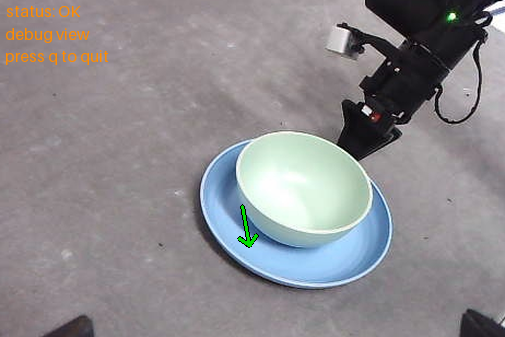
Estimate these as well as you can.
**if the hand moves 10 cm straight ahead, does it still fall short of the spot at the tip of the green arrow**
Yes.

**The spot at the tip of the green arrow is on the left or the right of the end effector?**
Left.

